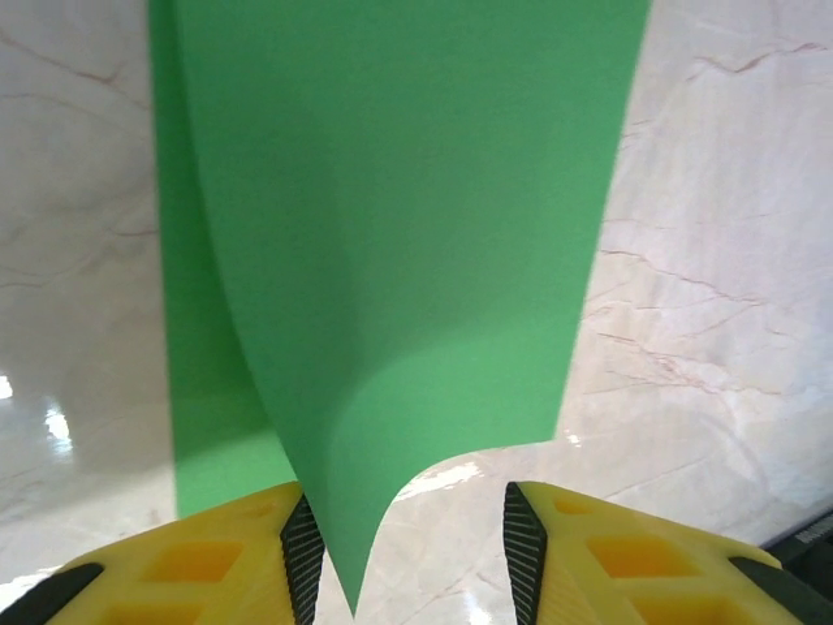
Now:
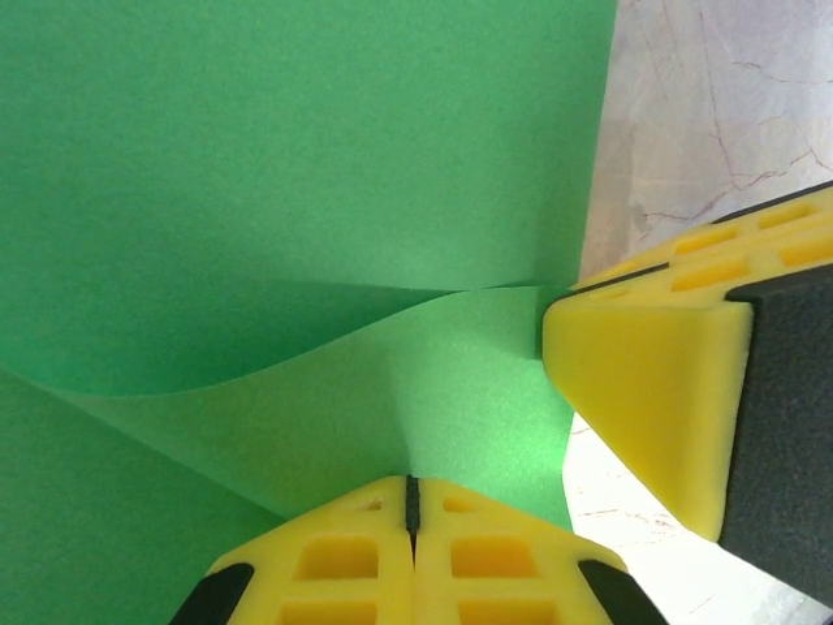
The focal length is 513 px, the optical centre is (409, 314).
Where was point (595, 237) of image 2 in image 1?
[649, 66]
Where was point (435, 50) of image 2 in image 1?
out of view
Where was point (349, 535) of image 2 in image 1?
moved
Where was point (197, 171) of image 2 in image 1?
out of view
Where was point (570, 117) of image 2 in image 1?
out of view
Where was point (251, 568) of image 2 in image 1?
on the gripper
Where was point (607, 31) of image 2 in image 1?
out of view
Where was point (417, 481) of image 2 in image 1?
on the gripper
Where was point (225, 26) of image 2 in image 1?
out of view
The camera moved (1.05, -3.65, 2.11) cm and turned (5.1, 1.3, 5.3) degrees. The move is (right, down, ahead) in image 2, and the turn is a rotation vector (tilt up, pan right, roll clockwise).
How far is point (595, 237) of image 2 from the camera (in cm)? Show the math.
Match in image 1: (649, 66)
Lens distortion: small
Without the rotation = (649, 66) rotated by (-5.1, -1.3, -5.3) degrees = (605, 103)
Shift in y = 103 - 237 = -134 px
Pixels from centre = 103 - 314 = -211 px
Depth = (focal length * move down - pixels from centre * move ahead) / shift = (513 * (-3.65) - (-211) * 2.11) / (-134) = (-1872.45 - (-445.21)) / (-134) = -1427.24 / (-134) = 10.7 cm
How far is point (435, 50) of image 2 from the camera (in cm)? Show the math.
Match in image 1: out of view, so can't triangulate
Depth by eye: about 7.5 cm
